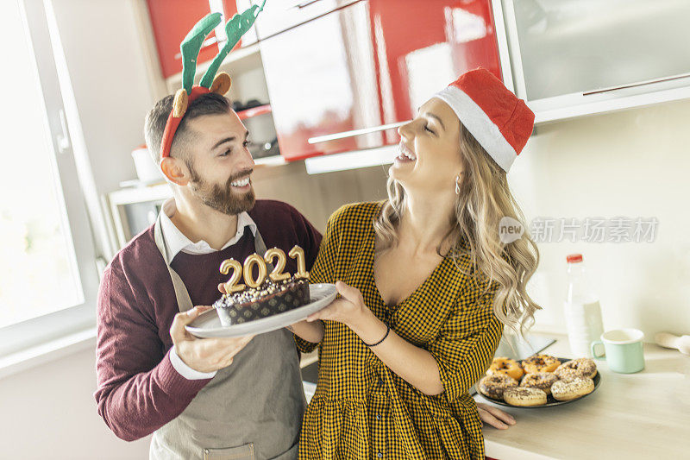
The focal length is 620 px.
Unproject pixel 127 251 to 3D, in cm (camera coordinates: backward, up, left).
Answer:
(-127, -4, 45)

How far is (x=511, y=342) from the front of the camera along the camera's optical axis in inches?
75.5

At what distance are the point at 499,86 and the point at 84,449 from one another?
1939 mm

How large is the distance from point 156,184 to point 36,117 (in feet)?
1.95

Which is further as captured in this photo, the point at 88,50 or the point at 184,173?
the point at 88,50

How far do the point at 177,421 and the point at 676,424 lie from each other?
40.1 inches

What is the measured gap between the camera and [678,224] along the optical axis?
1.58 metres

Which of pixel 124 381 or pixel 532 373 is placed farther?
pixel 532 373

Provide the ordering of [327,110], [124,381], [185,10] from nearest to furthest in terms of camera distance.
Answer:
[124,381] < [327,110] < [185,10]

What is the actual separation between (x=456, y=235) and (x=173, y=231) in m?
0.61

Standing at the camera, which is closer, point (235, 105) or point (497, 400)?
point (497, 400)

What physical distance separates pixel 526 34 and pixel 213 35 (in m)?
1.18

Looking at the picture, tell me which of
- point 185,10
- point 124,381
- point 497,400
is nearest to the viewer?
point 124,381

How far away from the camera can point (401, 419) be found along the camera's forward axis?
4.02 feet

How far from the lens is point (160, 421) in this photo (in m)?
1.14

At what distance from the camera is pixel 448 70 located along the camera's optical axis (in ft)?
4.81

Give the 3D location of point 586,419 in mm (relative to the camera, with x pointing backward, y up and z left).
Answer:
(-1326, -406, -519)

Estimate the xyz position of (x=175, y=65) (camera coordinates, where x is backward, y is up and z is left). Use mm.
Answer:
(-2432, 649, 667)

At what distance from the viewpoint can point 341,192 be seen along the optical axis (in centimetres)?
229

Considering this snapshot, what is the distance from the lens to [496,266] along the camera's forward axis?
1253 mm

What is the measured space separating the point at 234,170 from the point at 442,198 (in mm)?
451

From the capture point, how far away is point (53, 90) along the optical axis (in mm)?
2406

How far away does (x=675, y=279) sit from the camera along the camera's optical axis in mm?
1622
